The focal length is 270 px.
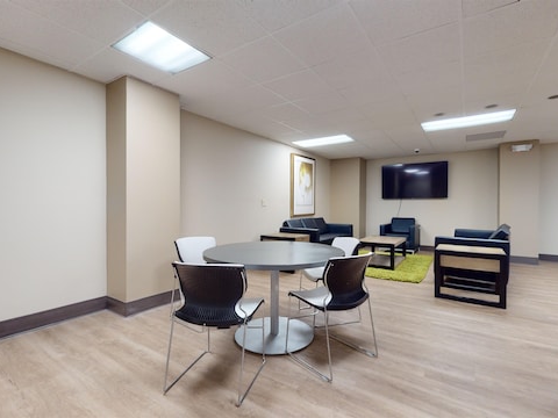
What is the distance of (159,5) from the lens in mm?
1939

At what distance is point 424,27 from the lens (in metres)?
2.07

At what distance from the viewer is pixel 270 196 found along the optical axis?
5.82 m

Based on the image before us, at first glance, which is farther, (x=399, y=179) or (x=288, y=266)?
(x=399, y=179)

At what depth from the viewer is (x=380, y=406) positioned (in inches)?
62.1

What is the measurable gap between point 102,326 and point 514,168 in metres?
7.75

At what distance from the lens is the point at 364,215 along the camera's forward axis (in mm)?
7976

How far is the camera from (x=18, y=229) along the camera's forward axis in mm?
2615

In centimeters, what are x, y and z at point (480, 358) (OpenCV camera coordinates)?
(160, 118, 206)

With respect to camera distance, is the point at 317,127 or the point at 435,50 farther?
the point at 317,127

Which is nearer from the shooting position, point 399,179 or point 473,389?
point 473,389

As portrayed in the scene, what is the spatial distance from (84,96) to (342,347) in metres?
3.67

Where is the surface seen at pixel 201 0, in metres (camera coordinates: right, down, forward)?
(-0.52, -1.43, 1.87)

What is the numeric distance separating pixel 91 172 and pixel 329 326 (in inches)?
120

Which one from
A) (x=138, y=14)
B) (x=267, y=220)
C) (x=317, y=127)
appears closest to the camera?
(x=138, y=14)

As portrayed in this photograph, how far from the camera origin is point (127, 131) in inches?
118

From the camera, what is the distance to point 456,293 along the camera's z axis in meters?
3.57

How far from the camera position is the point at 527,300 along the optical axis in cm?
332

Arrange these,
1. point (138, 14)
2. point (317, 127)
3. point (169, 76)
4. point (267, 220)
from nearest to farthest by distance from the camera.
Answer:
point (138, 14) < point (169, 76) < point (317, 127) < point (267, 220)

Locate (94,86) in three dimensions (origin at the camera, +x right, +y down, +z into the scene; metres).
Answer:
(-2.06, -1.38, 3.14)

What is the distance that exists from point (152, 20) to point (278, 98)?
173 centimetres

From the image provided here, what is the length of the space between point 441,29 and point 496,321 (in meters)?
2.85

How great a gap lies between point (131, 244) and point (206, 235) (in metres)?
1.44
